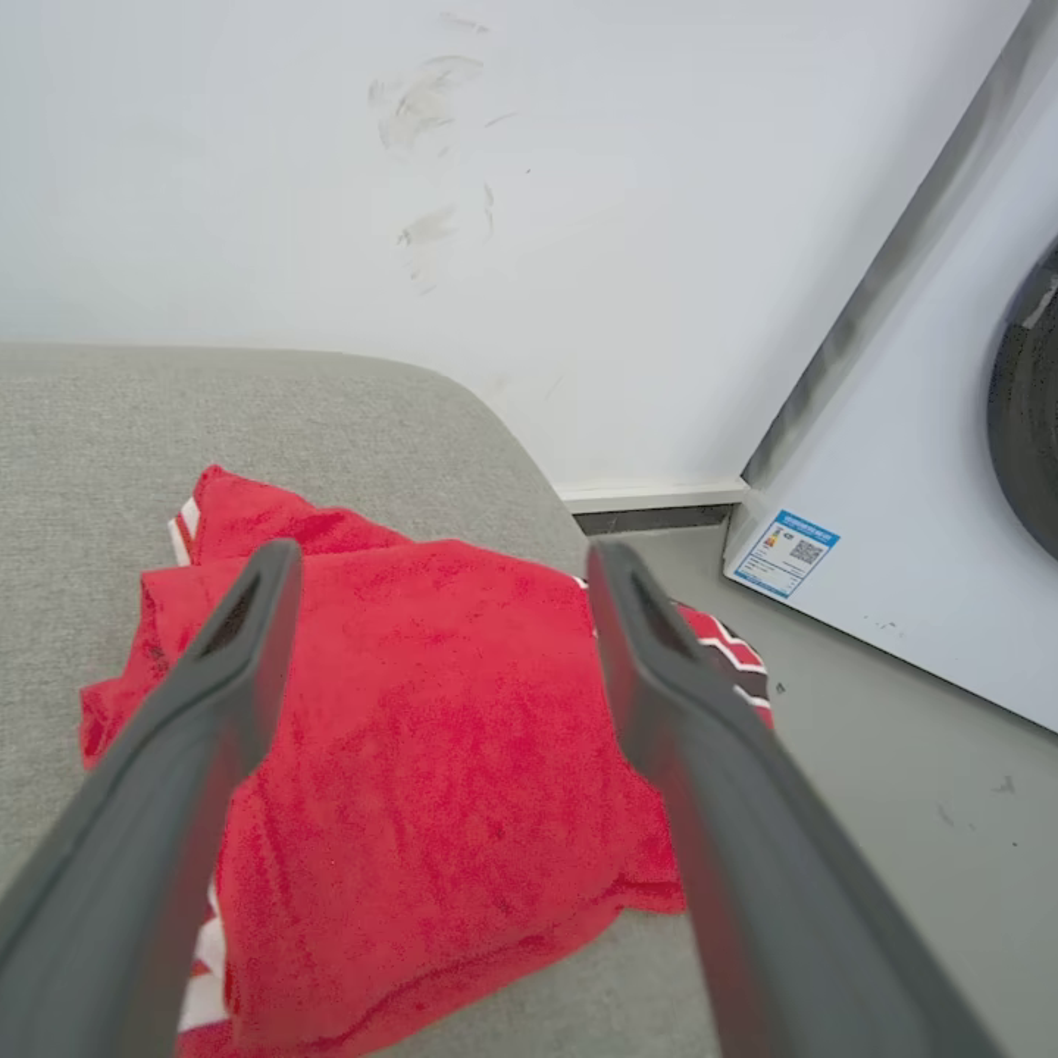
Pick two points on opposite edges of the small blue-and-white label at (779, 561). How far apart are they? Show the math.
Real size ≈ 9.9 cm
Endpoints: (761, 587), (810, 521)
Apparent size = √((810 - 761)² + (587 - 521)²) = 82 px
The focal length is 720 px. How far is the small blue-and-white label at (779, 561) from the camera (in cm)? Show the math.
Depth = focal length · real size / apparent size = 720 · 9.9 / 82 = 86.9 cm
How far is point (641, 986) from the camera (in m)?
0.20
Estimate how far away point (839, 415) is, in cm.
72.3
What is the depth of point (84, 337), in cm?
55.3
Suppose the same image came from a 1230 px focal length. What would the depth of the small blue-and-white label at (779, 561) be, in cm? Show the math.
Depth = focal length · real size / apparent size = 1230 · 9.9 / 82 = 148.5 cm
